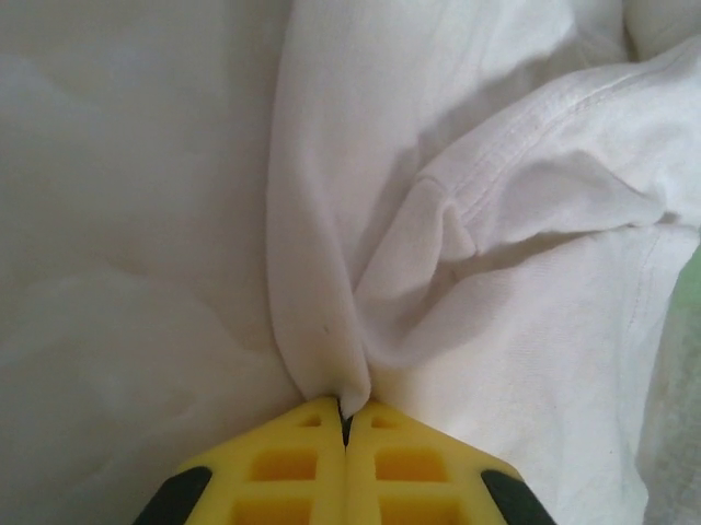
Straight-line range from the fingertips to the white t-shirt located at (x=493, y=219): 0.068 meters.
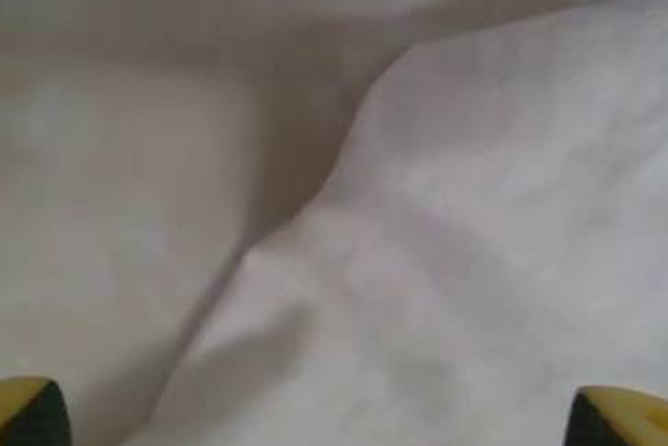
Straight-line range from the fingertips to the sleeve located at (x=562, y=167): 0.082 meters.
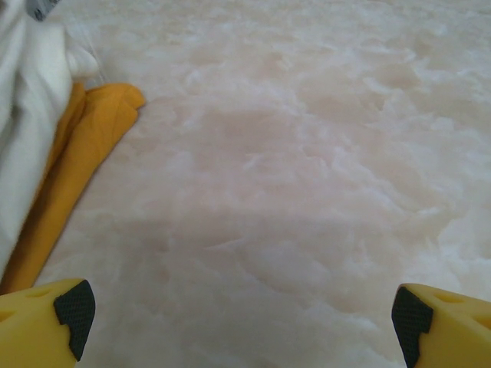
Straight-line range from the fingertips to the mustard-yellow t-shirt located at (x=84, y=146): 0.155 meters.
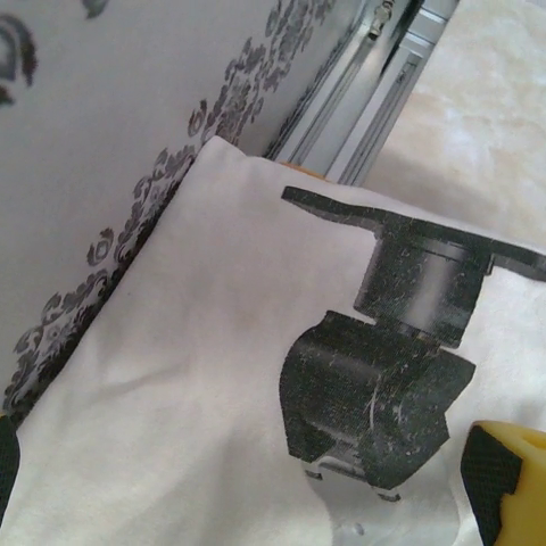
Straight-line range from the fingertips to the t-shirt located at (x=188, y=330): 0.073 meters.
